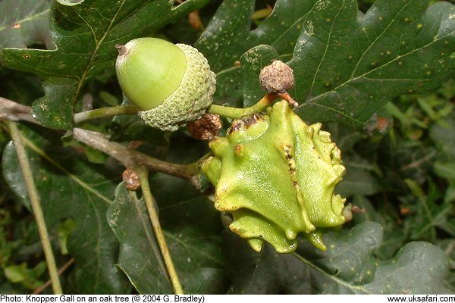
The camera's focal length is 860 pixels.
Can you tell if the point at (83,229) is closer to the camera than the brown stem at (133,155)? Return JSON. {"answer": false}
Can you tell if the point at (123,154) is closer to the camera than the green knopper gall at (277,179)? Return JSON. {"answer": false}
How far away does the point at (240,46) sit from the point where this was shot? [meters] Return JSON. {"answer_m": 0.186}
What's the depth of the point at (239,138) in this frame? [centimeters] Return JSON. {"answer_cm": 15.0}
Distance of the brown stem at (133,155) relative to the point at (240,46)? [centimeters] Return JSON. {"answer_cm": 3.4}
